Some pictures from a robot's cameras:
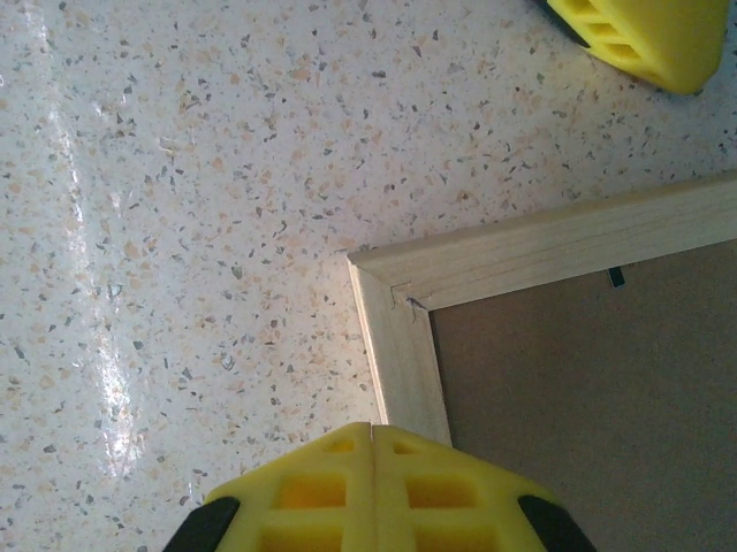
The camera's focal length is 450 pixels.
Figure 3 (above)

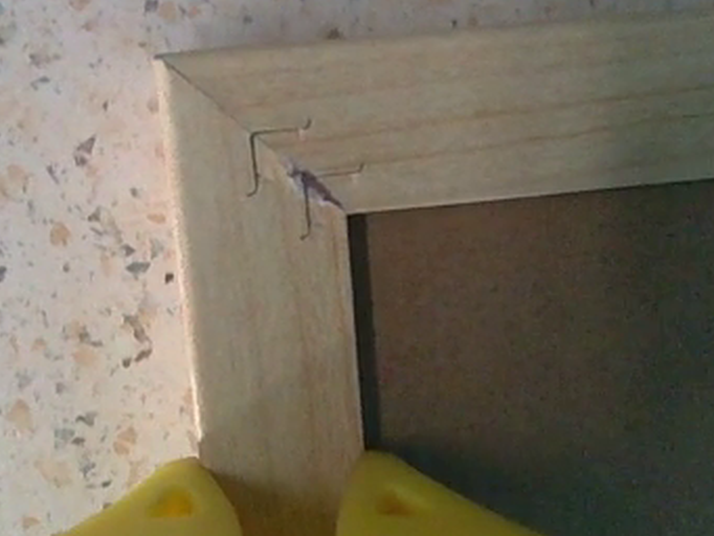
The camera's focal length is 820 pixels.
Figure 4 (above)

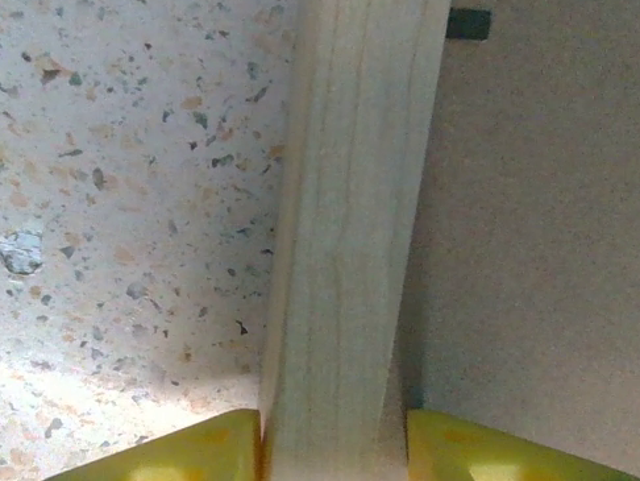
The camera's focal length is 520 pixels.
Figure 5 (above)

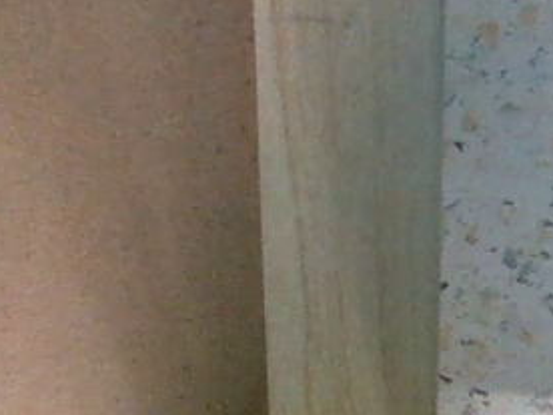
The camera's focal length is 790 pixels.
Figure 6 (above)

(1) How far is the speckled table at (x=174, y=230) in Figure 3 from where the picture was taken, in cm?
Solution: 14.0 cm
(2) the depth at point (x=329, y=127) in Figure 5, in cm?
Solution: 7.1 cm
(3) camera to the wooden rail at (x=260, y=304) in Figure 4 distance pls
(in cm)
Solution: 9.3 cm
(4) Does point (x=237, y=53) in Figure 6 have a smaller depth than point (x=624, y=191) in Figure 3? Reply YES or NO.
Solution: YES
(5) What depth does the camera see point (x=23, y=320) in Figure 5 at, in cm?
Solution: 9.7 cm
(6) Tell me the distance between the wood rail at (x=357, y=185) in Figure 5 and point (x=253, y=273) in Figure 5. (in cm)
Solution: 3.7 cm
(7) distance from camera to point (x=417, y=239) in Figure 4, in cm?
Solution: 9.8 cm
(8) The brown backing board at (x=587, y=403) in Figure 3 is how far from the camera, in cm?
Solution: 15.8 cm
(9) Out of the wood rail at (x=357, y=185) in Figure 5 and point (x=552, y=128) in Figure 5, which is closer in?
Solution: the wood rail at (x=357, y=185) in Figure 5
